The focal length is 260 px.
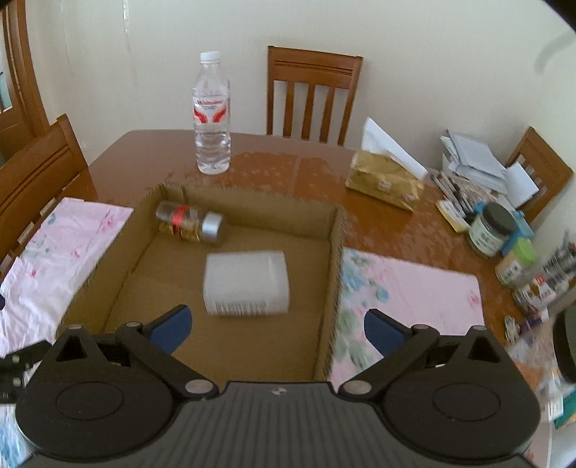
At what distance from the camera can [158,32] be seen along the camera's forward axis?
2.860ft

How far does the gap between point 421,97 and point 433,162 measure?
1.185 ft

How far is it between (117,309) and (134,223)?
110mm

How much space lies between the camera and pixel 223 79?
35.8cm

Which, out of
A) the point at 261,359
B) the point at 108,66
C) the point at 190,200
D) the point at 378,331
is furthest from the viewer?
the point at 108,66

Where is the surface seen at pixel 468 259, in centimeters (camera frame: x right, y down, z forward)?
(32.1, 2.2, 37.3)

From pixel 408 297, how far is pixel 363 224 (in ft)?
0.458

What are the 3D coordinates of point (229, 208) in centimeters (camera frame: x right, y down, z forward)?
(-6.6, -5.1, 35.4)

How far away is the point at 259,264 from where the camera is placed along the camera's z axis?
276mm

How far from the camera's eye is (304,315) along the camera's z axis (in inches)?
11.13

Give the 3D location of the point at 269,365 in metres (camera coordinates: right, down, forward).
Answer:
(-0.010, 0.118, 0.249)

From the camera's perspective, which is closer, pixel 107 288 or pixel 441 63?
pixel 107 288

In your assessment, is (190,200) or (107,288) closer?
(107,288)

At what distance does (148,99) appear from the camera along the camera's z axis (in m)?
1.163

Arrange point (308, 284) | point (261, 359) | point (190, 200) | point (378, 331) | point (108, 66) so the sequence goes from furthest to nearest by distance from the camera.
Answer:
point (108, 66) > point (190, 200) > point (308, 284) > point (261, 359) > point (378, 331)

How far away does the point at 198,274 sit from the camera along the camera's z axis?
0.318 meters

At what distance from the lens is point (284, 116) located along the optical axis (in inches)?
42.88

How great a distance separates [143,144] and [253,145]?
273 millimetres

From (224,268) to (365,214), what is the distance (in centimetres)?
26.4

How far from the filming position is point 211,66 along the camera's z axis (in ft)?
1.105

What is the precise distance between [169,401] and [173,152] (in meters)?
0.575

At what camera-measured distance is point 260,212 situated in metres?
0.350

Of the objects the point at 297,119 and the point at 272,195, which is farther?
the point at 297,119
